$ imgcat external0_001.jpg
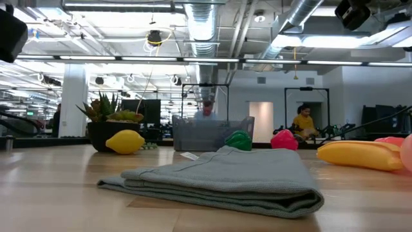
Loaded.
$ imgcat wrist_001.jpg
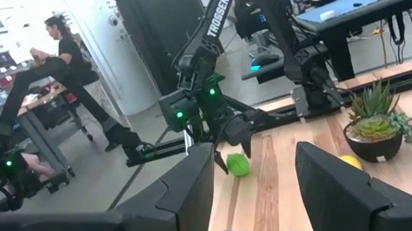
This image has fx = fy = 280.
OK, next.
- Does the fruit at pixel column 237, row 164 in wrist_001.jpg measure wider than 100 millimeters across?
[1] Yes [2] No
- 2
